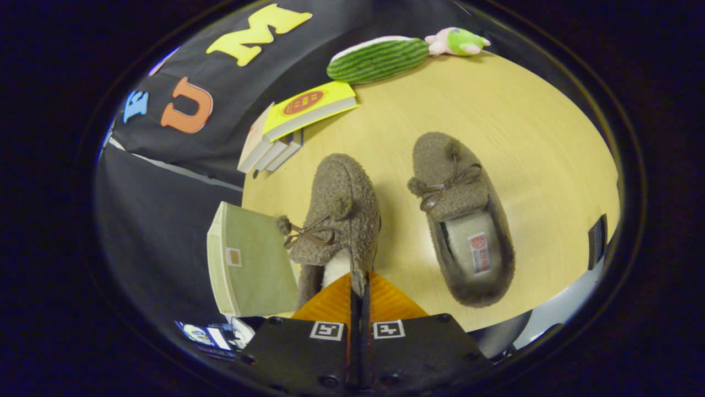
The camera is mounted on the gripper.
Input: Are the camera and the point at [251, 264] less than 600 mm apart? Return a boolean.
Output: True
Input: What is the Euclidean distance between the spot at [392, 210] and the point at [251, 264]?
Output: 289 mm
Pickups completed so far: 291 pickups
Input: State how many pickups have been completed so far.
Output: So far, 291 pickups have been completed.
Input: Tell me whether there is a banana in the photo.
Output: No, there isn't.
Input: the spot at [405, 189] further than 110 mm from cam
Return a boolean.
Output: True
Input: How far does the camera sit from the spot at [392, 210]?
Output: 282 mm
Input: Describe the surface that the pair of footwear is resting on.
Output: A light wooden tabletop
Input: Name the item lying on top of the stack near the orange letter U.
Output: A yellow book
